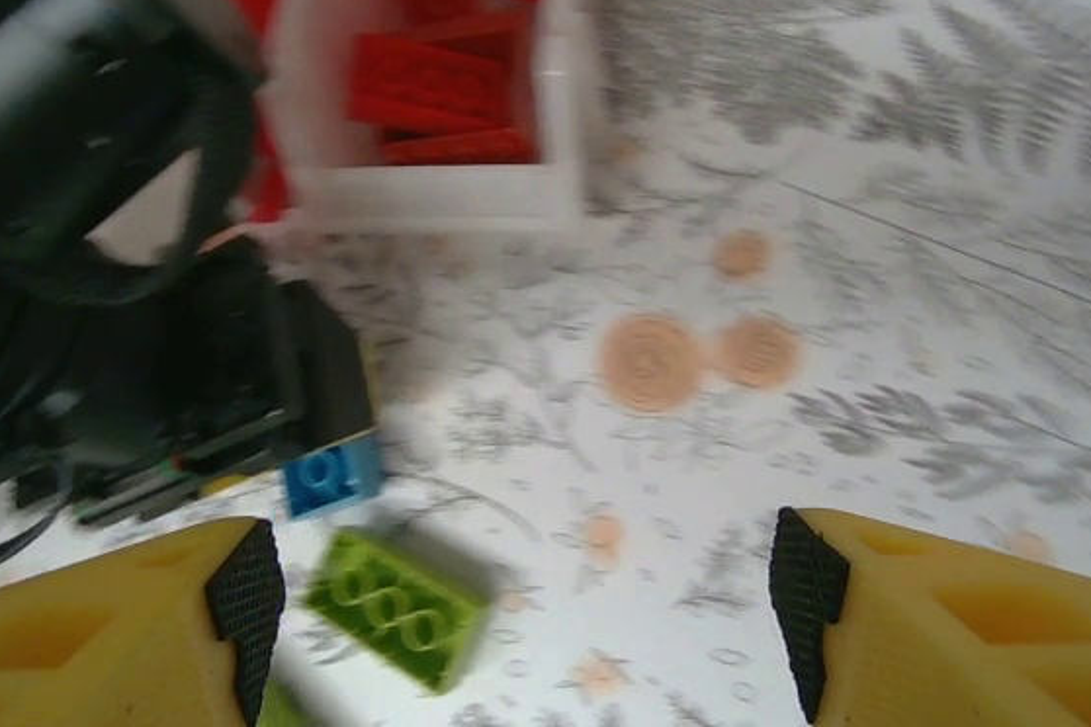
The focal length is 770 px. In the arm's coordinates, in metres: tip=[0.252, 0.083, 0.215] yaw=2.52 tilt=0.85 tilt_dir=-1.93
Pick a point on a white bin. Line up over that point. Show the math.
White bin: at (452, 196)
Where the gripper would land: (683, 549)
Gap right in the image ~ -0.070 m
Gap up in the image ~ 0.129 m
Image right, in the arm's axes = (cos(yaw), sin(yaw)) = (cos(2.52), sin(2.52)) = (-0.813, 0.582)
Image up, in the arm's axes = (-sin(yaw), cos(yaw)) = (-0.582, -0.813)
Move = gap right * image right + gap up * image up = -0.070 * (-0.813, 0.582) + 0.129 * (-0.582, -0.813) = (-0.018, -0.146) m
Goal = tip + move = (0.252, 0.083) + (-0.018, -0.146) = (0.234, -0.063) m
Length of the move = sqrt((-0.018)**2 + (-0.146)**2) = 0.147 m
Lined up to begin with (within 0.02 m)? 0.147 >= 0.02, so no
